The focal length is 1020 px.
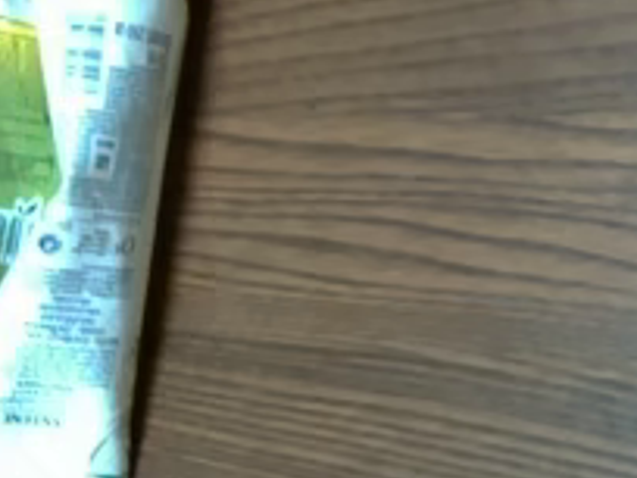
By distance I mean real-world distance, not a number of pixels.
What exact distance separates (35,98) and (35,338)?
87 mm

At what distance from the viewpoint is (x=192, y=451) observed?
0.356 m

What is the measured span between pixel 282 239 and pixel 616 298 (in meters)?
0.116

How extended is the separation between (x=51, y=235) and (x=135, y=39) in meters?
0.066

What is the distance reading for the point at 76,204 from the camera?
0.327m

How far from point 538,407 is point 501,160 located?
0.072m

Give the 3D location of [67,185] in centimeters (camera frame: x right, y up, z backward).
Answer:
(-7.3, 1.6, -32.4)

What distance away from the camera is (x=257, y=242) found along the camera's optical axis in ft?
1.128

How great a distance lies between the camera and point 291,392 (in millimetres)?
333

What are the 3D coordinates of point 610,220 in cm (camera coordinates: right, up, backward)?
(8.1, 0.5, -27.2)

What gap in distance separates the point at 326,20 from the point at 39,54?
10.2 cm

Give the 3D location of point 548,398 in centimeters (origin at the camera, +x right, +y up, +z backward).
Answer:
(6.5, -4.5, -28.1)

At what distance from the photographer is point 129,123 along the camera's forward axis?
33.2 cm

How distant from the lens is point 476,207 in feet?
0.975

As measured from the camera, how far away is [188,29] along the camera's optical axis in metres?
0.365

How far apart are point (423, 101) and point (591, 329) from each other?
0.087m

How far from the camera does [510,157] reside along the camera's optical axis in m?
0.291

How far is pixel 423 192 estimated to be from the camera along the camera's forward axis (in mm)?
308
